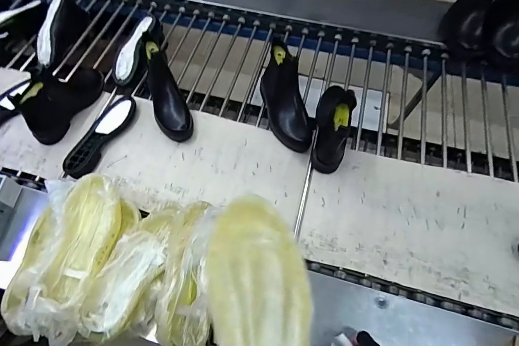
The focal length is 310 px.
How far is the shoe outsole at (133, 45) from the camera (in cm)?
97.6
